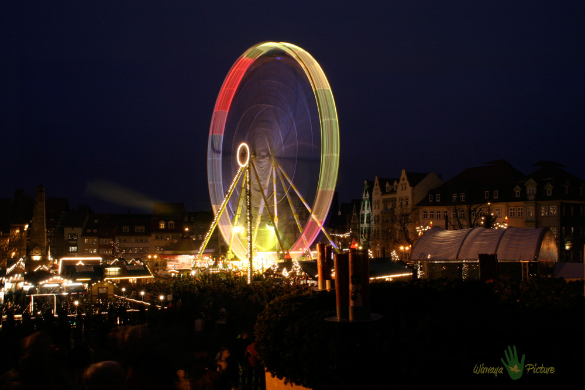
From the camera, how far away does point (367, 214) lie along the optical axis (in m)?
77.3

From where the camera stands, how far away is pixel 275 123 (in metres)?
29.5

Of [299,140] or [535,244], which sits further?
[299,140]

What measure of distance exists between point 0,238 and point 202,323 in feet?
124

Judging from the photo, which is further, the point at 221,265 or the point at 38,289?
the point at 221,265

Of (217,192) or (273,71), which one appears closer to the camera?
(273,71)

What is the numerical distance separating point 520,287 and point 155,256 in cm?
5217

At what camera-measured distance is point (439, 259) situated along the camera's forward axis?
25766 millimetres

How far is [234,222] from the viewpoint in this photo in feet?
113

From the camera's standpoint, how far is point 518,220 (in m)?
54.1

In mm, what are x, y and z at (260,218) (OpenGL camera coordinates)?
(-2137, -1579, -33062)

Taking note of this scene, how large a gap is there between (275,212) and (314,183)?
5.36 metres

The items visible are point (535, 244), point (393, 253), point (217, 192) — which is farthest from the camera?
point (393, 253)

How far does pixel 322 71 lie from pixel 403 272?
11.5 meters

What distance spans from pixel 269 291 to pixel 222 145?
16408 millimetres

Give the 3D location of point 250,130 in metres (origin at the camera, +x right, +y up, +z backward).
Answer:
(-2.65, 4.12, -31.83)

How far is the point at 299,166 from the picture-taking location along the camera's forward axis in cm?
2883

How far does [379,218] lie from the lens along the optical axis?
237 feet

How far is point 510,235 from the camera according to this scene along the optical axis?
80.2 ft

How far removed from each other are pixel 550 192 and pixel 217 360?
51.4 metres

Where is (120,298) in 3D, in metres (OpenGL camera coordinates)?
(-7.43, -4.46, -21.66)

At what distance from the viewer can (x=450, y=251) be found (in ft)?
85.0

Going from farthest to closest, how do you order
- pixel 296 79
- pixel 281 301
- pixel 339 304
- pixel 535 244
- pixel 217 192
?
1. pixel 217 192
2. pixel 296 79
3. pixel 535 244
4. pixel 281 301
5. pixel 339 304
